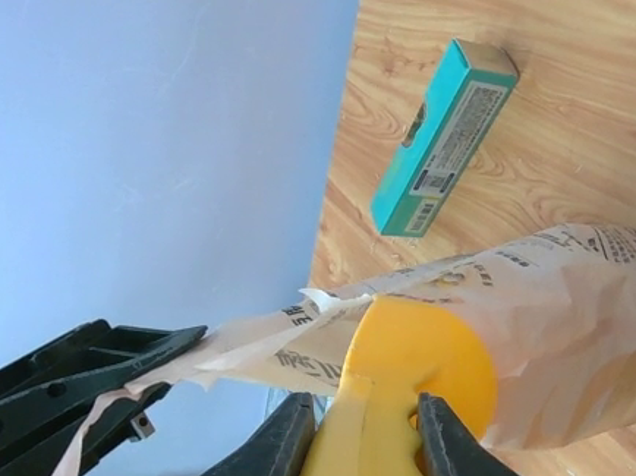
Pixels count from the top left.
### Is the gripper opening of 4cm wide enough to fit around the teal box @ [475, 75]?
no

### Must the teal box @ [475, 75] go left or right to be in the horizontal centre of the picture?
left

